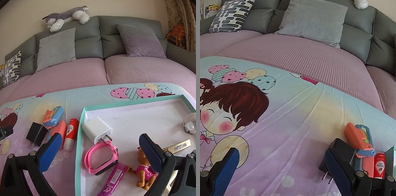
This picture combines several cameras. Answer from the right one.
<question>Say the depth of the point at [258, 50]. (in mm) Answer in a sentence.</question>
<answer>The point at [258, 50] appears at a camera distance of 455 millimetres.</answer>
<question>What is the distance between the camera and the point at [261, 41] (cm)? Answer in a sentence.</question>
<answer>The distance between the lens and the point at [261, 41] is 54.3 centimetres.</answer>
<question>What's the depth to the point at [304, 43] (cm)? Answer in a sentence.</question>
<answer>Relative to the camera, the point at [304, 43] sits at a depth of 58.4 centimetres.</answer>
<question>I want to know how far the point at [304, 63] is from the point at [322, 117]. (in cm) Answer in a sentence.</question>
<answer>The straight-line distance between the point at [304, 63] and the point at [322, 117] is 24.4 centimetres.</answer>
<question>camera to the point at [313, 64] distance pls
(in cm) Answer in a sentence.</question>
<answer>Along the camera's viewing axis, the point at [313, 64] is 42.1 centimetres out.</answer>
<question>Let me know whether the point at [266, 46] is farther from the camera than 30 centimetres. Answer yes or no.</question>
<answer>yes</answer>
